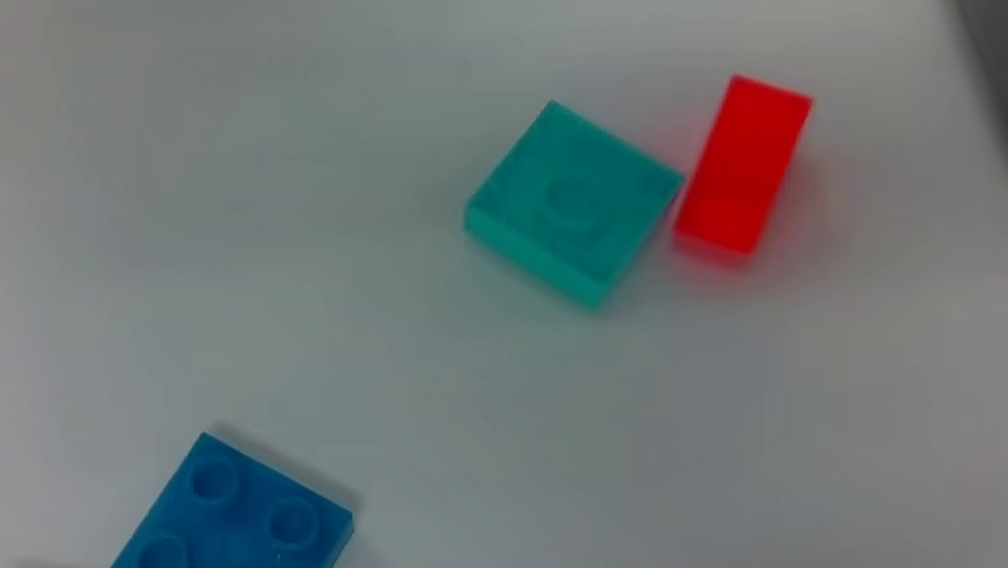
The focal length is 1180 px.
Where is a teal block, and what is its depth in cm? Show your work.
Pixel: (574, 198)
Endpoints: (505, 158), (641, 246)
Span in pixels = sqrt((641 - 505)^2 + (246 - 158)^2) = 162 px
Actual span: about 3.2 cm
Depth = focal length * actual span / span in pixels = 1180 * 3.2 / 162 = 23.3 cm
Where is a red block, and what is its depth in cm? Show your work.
Pixel: (754, 140)
Endpoints: (712, 243), (773, 86)
Span in pixels = sqrt((773 - 712)^2 + (243 - 86)^2) = 168 px
Actual span: about 3.1 cm
Depth = focal length * actual span / span in pixels = 1180 * 3.1 / 168 = 21.8 cm
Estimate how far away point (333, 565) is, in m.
0.203
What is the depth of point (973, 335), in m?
0.226
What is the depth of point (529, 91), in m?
0.252
